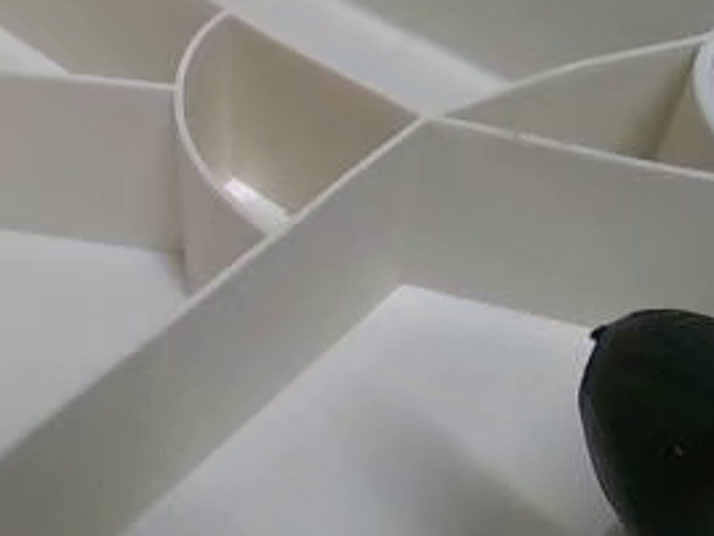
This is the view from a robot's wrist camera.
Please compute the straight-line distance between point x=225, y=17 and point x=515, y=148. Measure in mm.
49 millimetres

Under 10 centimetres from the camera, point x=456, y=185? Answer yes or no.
No

